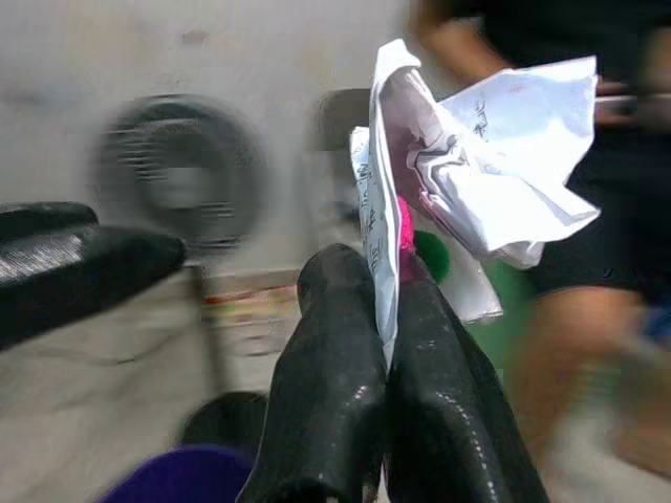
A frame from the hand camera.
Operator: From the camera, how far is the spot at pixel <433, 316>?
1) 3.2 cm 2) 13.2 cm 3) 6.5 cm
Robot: 3
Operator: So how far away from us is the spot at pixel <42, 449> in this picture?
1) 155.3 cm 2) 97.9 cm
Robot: 2
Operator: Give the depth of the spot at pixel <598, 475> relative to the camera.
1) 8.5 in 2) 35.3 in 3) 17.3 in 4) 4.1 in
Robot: 2
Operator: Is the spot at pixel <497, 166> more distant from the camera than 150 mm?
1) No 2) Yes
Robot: 1
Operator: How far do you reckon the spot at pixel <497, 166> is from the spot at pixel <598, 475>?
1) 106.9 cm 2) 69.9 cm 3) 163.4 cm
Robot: 1
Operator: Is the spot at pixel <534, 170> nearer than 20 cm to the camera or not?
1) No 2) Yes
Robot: 2
